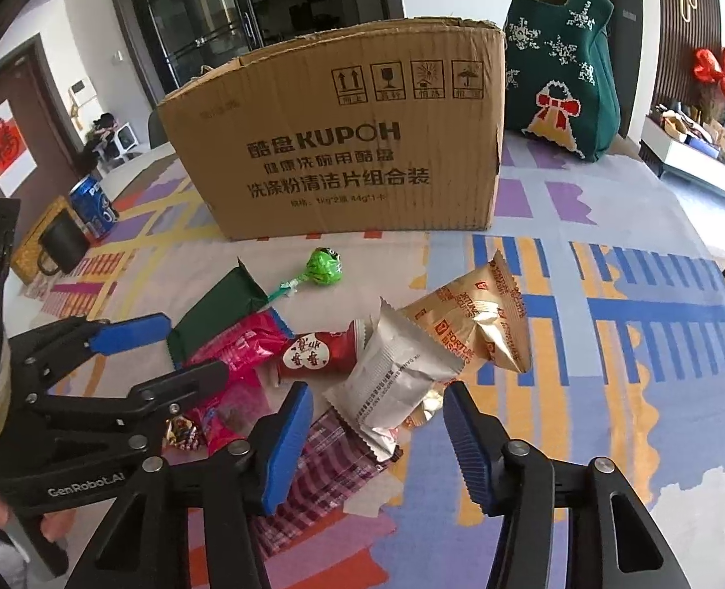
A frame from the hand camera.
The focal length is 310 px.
depth of the point at (368, 117) (cm) ... 15.7
distance camera to the point at (401, 443) (cm) ... 14.1
the point at (364, 544) depth (cm) ... 11.2
closer to viewer the point at (607, 327) vs the point at (484, 255) ... point at (607, 327)
the point at (214, 387) depth from viewpoint (cm) ... 13.3
